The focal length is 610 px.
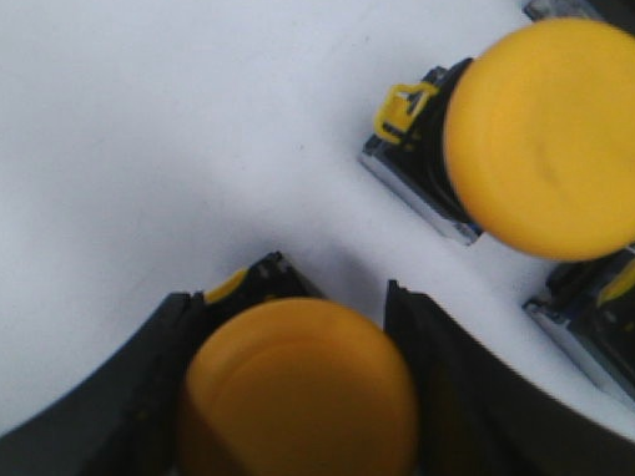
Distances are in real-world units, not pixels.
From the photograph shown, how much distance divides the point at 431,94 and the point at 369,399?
68 millimetres

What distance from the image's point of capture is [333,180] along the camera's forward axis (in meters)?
0.168

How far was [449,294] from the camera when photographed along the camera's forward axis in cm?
17.4

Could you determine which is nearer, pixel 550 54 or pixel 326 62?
pixel 550 54

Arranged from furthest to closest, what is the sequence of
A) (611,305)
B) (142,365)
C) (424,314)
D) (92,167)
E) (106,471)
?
(92,167) → (611,305) → (424,314) → (142,365) → (106,471)

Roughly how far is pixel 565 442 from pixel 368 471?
31mm

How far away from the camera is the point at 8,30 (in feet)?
0.512

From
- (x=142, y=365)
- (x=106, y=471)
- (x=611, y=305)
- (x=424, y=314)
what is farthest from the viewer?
(x=611, y=305)

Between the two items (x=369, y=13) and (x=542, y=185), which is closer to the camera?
(x=542, y=185)

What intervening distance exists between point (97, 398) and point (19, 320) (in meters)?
0.095

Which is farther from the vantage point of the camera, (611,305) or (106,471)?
(611,305)

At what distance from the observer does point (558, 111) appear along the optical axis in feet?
0.314

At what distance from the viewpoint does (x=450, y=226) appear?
0.499 ft

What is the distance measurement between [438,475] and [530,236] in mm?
39

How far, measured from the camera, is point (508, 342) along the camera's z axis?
0.176m

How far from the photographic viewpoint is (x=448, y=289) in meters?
0.174

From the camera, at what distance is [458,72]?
13.0 cm

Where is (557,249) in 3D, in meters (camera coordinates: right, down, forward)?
(0.038, 0.002, 0.099)

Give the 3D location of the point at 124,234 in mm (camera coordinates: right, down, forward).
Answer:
(-52, -1, 163)

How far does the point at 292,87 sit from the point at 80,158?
60 mm

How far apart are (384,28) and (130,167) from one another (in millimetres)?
79

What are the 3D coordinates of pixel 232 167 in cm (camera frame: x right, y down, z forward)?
(-2.3, -1.9, 16.5)

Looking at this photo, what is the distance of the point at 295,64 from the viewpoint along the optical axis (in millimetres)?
165
